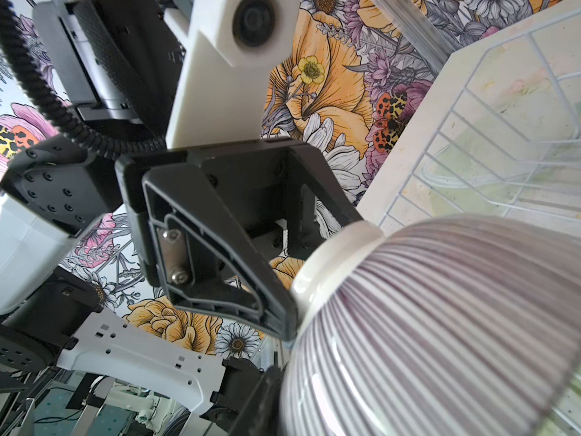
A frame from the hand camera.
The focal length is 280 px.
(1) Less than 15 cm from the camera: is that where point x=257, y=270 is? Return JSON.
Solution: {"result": true}
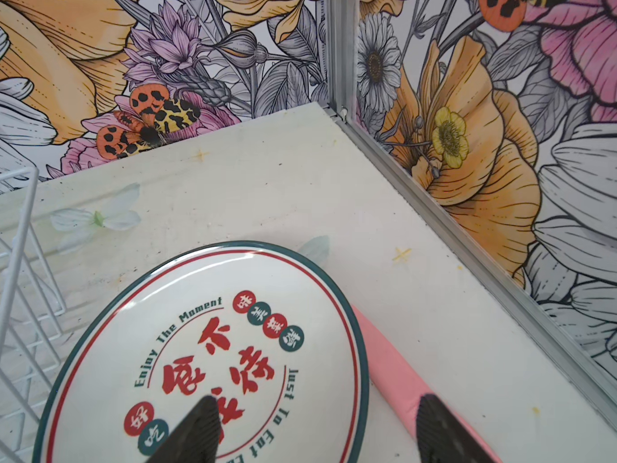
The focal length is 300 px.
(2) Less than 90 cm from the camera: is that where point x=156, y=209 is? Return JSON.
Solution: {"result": true}
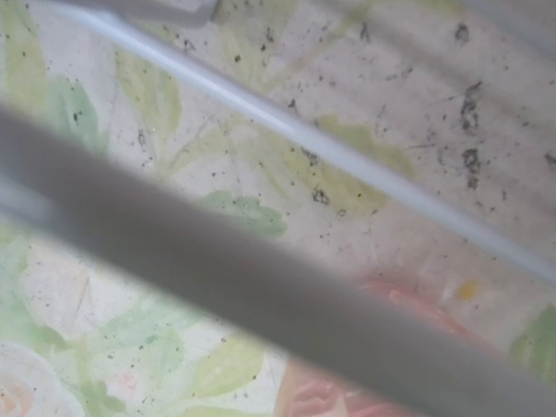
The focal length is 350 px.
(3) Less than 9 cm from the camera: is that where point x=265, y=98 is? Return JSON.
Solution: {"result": false}
